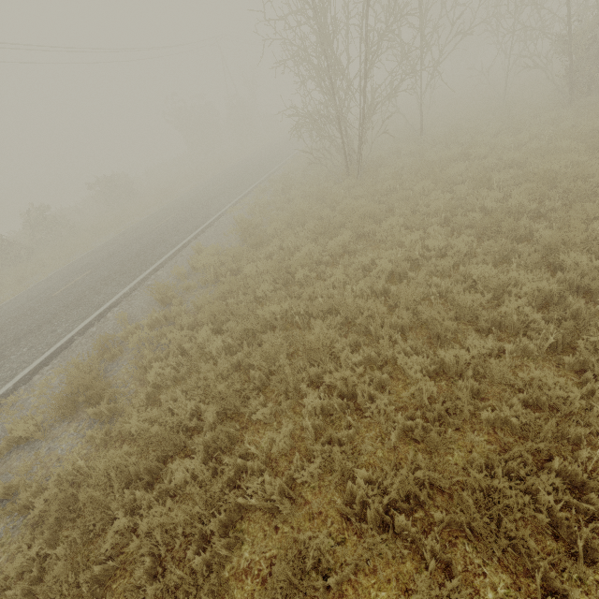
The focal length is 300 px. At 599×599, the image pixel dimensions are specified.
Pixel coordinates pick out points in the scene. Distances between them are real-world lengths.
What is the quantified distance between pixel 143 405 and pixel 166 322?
2.55m

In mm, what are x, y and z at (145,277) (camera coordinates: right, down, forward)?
(-5394, -771, 10492)

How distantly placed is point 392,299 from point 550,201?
4.66m

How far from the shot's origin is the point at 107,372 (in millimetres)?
6645

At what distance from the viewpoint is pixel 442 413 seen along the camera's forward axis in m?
3.82

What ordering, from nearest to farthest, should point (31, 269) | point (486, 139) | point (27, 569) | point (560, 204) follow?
point (27, 569)
point (560, 204)
point (486, 139)
point (31, 269)

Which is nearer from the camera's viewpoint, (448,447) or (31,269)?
(448,447)

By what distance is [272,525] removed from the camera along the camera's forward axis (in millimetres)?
3379

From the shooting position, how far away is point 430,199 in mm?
8969

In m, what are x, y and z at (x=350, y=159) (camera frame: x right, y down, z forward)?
(2.37, -6.51, 13.93)

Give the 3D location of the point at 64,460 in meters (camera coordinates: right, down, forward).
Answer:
(-3.95, 2.69, 5.03)

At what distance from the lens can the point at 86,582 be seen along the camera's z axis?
11.1 ft

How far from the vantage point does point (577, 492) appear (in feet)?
9.82

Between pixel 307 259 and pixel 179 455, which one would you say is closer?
pixel 179 455

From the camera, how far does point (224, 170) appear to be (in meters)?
25.9

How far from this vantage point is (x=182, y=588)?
2867mm

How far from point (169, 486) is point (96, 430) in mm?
2286

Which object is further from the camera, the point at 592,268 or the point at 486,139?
the point at 486,139

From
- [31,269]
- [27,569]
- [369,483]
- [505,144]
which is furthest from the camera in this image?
[31,269]

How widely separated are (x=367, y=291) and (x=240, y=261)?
185 inches

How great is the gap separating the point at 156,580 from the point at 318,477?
2019 millimetres
